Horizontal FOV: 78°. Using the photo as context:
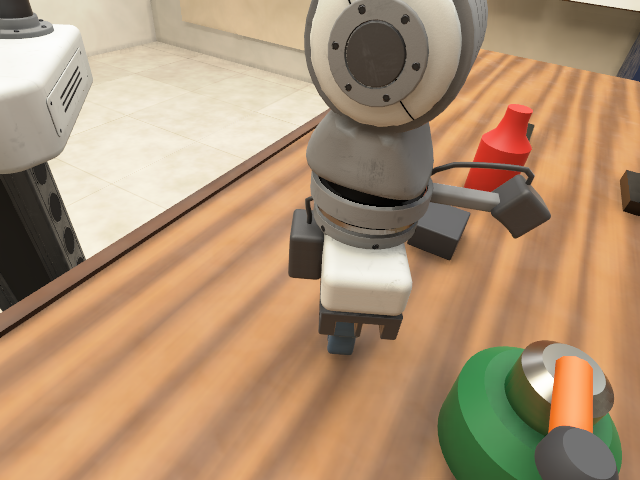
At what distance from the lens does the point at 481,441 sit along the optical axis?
8.99 inches

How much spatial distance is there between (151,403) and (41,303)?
14.0 cm

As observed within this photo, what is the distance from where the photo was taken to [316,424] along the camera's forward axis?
278mm

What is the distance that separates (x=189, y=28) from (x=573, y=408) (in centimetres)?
427.1

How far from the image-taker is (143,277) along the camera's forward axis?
0.371 metres

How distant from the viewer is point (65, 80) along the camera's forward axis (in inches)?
19.82

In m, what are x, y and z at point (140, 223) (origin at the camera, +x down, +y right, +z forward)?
(-0.073, -0.796, 1.758)

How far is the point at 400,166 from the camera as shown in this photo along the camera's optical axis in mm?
185

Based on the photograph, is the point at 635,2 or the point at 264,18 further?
the point at 264,18

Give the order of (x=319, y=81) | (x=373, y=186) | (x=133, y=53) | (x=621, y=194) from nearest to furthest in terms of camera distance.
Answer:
(x=319, y=81) < (x=373, y=186) < (x=621, y=194) < (x=133, y=53)

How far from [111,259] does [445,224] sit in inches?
13.33

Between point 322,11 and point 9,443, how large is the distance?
0.311 metres

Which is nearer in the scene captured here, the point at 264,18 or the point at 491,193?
the point at 491,193

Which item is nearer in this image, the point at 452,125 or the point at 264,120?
the point at 452,125

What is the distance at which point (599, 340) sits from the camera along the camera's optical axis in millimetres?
358

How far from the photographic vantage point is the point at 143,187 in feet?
6.480

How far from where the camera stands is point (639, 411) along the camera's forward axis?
30.7 centimetres

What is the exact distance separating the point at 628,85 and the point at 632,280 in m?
0.866

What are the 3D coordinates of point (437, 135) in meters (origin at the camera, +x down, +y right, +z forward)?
(-0.178, 0.200, 0.676)

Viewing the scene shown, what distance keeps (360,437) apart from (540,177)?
493mm

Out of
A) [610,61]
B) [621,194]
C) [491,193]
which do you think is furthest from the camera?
[610,61]

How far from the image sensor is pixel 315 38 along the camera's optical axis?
0.535 ft

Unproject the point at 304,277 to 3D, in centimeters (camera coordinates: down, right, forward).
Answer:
(2.4, -1.0, 25.9)
